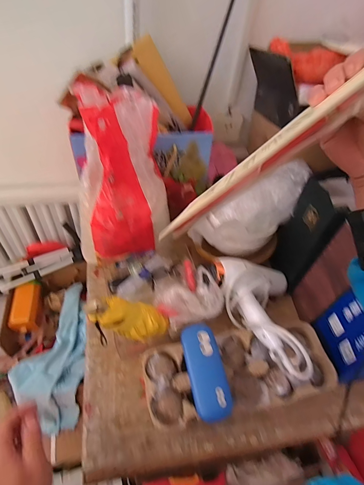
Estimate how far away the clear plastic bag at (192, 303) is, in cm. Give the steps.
Edge pixels: (159, 309), (217, 282)
Actual size: about 13.2 cm
Size in the image = sqrt((217 - 159)^2 + (309 - 282)^2) = 64 px
Focal length: about 290 px
Depth = focal length * actual size / size in the image = 290 * 13.2 / 64 = 59.8 cm
